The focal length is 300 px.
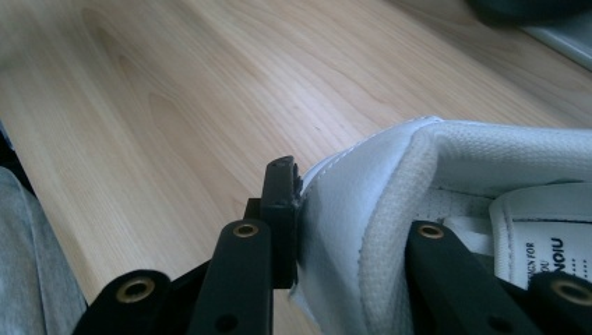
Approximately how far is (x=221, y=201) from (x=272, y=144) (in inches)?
2.23

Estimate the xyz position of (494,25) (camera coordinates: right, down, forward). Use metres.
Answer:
(0.149, -0.106, 0.225)

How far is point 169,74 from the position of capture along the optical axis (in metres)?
0.266

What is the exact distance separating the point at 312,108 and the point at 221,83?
82 millimetres

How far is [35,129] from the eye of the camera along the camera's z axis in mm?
276

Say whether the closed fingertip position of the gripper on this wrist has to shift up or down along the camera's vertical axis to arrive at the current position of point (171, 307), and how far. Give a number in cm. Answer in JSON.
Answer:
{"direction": "down", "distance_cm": 2.1}

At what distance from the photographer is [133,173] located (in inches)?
9.53

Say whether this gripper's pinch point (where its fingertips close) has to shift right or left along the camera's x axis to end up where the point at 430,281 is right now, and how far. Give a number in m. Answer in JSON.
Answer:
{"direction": "right", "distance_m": 0.018}

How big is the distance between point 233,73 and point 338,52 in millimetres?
88

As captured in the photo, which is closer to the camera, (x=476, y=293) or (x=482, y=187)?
(x=476, y=293)

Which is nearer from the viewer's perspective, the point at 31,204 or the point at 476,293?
the point at 476,293

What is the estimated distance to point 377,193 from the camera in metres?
0.077

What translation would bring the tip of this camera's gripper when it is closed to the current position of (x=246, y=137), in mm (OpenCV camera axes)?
(-46, -29, 121)

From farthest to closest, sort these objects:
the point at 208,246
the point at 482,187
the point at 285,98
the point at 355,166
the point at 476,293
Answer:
the point at 285,98, the point at 208,246, the point at 482,187, the point at 355,166, the point at 476,293

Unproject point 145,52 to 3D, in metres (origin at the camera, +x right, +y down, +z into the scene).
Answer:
(-0.138, -0.106, 0.280)

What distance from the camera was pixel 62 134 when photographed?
268 millimetres

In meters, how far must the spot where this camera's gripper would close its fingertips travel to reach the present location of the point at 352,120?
0.121

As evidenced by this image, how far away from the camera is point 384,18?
9.60 inches

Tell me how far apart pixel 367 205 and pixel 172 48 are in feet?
0.872

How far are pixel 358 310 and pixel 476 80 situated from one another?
0.207 meters

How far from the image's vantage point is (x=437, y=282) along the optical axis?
0.189 feet

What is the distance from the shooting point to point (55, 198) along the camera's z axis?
249 mm

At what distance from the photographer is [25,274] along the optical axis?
216 millimetres

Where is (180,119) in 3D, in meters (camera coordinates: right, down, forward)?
(-0.094, -0.039, 0.250)

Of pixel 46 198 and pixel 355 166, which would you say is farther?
pixel 46 198

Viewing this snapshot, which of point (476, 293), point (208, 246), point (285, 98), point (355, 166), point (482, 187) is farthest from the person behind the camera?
point (285, 98)

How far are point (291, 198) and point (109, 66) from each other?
28.2cm
